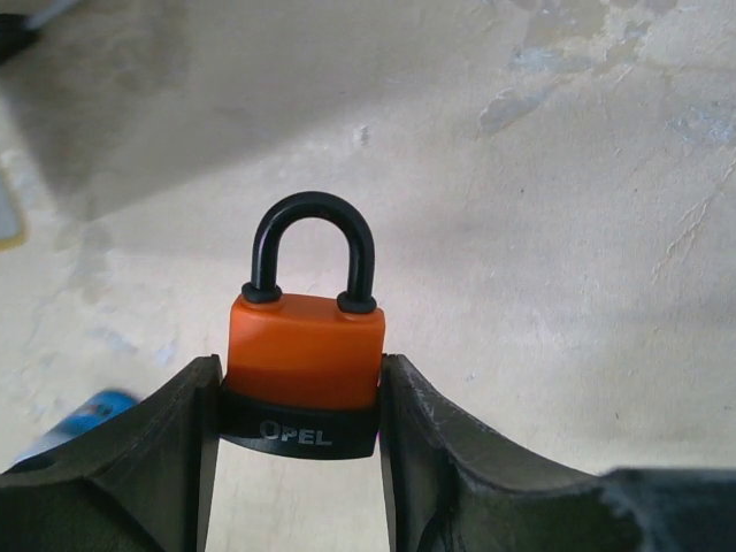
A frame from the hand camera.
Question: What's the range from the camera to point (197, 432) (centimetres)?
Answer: I'd estimate 10.1 cm.

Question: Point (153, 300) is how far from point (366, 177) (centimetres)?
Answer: About 15.7 cm apart.

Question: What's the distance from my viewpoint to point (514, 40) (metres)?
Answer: 0.209 m.

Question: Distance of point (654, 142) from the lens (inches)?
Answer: I'd estimate 8.3 in.

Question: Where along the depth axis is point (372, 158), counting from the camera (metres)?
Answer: That's 0.238 m.

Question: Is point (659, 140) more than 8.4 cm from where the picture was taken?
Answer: yes

